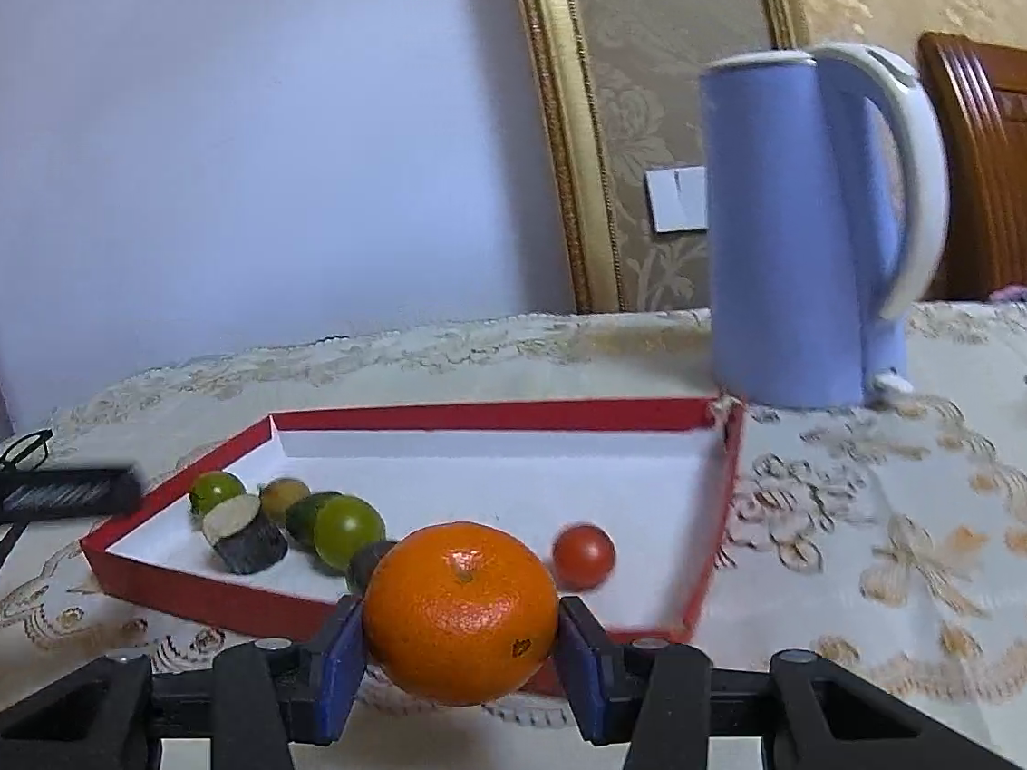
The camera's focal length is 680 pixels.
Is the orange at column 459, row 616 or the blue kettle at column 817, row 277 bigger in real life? blue kettle
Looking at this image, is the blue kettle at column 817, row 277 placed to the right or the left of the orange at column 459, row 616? right
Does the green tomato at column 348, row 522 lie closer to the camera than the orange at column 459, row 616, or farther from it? farther
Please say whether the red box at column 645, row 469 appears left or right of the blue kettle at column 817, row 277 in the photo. left
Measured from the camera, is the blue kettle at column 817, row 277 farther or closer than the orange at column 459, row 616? farther
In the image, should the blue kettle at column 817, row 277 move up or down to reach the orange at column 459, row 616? down
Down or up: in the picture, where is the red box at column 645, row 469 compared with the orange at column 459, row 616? up
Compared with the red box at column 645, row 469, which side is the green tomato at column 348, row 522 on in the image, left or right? left
